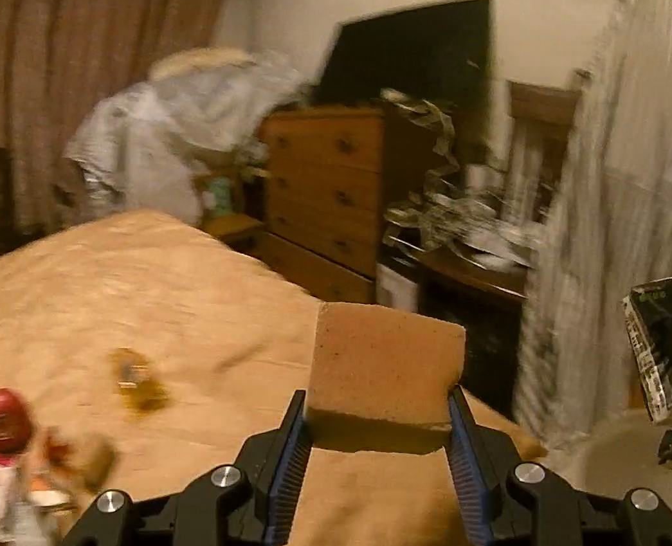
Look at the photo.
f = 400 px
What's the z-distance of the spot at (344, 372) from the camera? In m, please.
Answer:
0.10 m
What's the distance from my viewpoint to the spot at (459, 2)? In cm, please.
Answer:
124 cm
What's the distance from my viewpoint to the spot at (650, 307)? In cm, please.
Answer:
14 cm
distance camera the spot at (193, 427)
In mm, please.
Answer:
353 mm
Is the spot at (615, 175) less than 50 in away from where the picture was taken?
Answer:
Yep
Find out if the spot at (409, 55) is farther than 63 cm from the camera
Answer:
Yep
